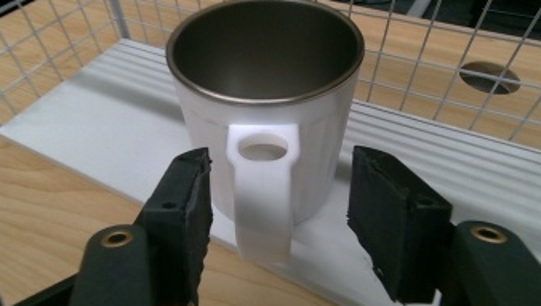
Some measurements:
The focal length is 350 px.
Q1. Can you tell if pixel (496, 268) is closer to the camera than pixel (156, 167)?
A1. Yes.

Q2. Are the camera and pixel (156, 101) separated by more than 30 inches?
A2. No.

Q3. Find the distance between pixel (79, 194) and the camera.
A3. Approx. 9.5 inches.

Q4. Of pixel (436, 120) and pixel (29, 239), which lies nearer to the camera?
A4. Pixel (29, 239).

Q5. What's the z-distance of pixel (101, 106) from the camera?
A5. Approx. 11.1 inches.

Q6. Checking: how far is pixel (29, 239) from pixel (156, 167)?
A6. Approx. 3.6 inches.

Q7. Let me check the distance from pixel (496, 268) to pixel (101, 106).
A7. Approx. 11.4 inches.

